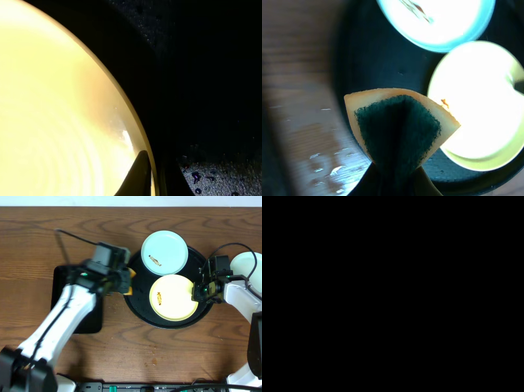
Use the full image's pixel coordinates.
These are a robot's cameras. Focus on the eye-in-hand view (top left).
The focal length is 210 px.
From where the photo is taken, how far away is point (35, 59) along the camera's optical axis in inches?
4.19

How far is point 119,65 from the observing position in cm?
9.6

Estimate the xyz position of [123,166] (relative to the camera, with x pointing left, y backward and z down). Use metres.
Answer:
(0.004, -0.106, 0.034)

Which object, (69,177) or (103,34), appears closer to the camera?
(103,34)

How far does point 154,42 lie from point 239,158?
6.3 cm

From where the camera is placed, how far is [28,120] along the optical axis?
0.118 m

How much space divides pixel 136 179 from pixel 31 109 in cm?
7.2

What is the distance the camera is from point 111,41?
0.308ft

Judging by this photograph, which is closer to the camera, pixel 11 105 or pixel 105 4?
pixel 105 4

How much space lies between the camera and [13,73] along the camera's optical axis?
113mm

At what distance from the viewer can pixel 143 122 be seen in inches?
3.90

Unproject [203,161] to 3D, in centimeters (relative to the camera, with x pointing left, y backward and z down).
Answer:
(-3.3, -9.5, 2.9)

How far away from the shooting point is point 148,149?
0.096 metres

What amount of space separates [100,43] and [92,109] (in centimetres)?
3.1

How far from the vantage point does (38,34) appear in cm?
10.3

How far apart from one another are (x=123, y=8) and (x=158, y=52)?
2.4 cm
